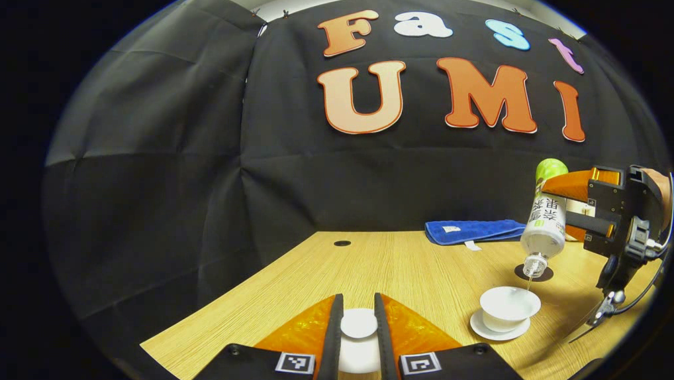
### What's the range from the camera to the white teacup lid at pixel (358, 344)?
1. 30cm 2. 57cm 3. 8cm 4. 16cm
3

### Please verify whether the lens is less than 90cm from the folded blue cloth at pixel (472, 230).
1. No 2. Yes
2

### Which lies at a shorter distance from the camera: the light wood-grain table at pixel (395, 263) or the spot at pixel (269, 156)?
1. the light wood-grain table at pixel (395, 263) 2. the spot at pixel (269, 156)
1

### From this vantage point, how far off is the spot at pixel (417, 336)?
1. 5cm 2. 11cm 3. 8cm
3

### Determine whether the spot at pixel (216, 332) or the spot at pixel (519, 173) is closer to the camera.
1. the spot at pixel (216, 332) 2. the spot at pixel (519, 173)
1

